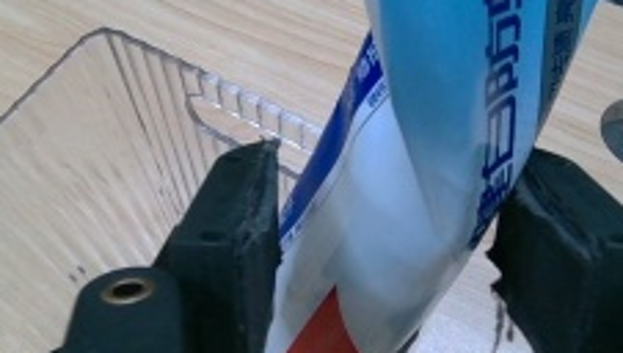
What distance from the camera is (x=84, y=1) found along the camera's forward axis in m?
0.344

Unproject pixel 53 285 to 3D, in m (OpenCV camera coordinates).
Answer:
(-0.079, 0.033, 0.188)

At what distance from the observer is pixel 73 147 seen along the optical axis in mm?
169

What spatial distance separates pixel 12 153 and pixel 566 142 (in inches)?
8.98

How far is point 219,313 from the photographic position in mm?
76

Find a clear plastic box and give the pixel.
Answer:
(17, 213)

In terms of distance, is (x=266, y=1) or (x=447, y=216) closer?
(x=447, y=216)

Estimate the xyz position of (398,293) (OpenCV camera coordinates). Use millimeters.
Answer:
(14, 19, 96)

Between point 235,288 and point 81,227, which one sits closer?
point 235,288

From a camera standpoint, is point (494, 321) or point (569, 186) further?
point (494, 321)

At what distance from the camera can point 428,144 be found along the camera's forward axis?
78 millimetres

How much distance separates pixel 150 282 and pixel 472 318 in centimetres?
18.0

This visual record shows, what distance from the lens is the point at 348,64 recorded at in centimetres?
30.8

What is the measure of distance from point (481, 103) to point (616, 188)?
0.212m

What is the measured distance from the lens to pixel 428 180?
8.1 centimetres

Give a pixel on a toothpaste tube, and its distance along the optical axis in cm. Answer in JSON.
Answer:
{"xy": [447, 75], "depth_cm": 7.2}

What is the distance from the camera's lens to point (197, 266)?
7.4cm

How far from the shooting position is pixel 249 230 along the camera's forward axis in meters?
0.079

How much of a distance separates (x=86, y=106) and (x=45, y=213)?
1.31 inches
